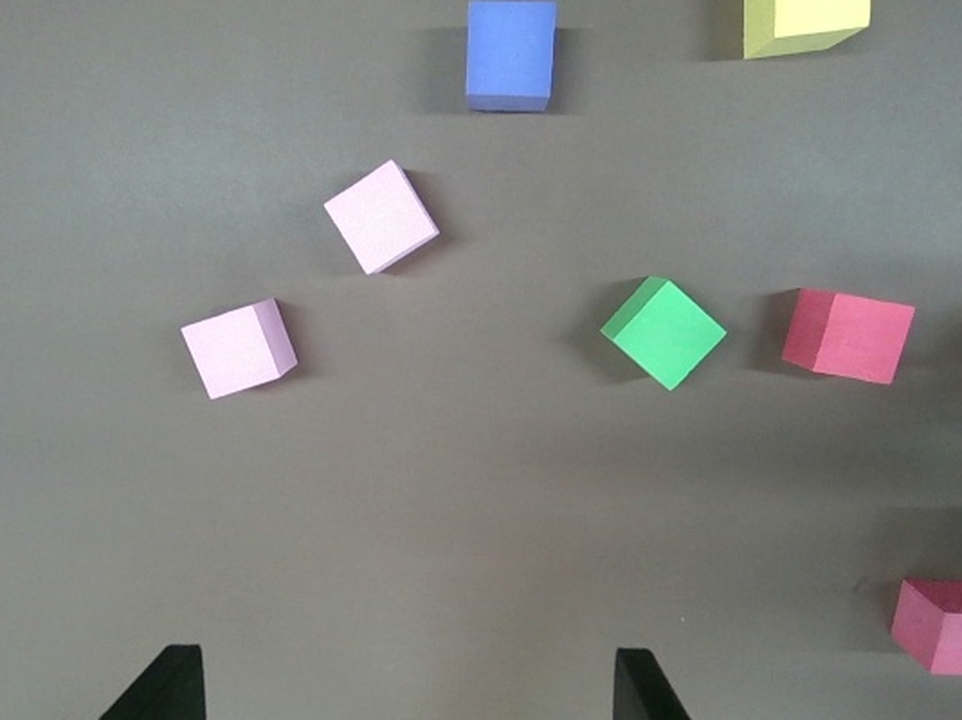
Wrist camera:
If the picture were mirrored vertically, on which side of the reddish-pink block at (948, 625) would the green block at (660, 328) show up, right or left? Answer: left
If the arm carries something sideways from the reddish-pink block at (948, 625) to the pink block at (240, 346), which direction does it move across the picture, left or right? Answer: left
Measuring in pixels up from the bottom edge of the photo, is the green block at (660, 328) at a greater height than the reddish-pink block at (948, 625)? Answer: yes
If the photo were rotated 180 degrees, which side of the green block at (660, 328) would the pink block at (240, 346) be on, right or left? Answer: right
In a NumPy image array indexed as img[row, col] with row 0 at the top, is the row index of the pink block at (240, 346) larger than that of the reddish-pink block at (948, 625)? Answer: no
